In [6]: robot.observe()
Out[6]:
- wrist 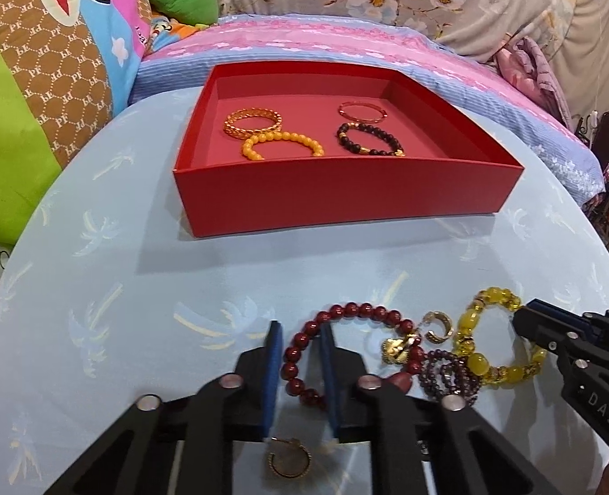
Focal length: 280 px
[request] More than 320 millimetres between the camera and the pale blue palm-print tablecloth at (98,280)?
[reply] no
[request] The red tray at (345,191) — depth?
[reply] 149 millimetres
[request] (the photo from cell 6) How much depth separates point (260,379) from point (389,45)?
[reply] 511 millimetres
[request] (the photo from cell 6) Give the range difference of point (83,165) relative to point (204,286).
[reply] 70 millimetres
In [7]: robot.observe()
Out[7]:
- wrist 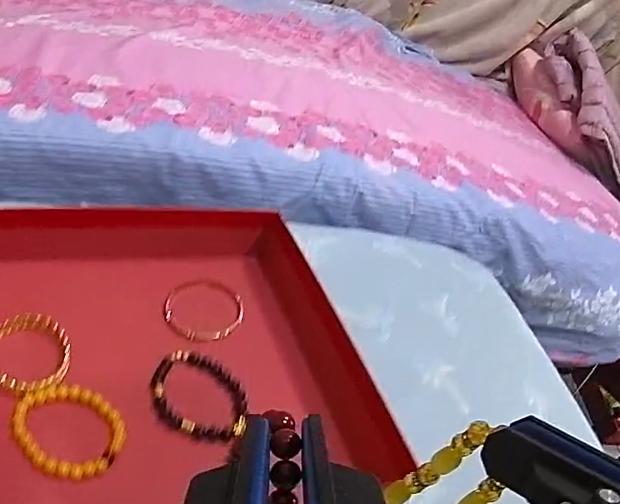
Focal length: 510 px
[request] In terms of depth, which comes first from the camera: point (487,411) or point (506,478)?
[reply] point (506,478)
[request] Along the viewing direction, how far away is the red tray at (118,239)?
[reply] 366 millimetres
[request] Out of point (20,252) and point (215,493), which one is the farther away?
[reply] point (20,252)
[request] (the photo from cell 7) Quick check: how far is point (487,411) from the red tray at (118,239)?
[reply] 317 millimetres
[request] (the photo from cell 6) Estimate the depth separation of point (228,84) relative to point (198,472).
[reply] 246 millimetres
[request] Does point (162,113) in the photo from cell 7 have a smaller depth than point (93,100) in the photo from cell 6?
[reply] no
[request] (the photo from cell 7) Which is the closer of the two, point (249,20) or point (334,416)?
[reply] point (334,416)
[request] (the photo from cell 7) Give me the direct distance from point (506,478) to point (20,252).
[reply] 343 millimetres
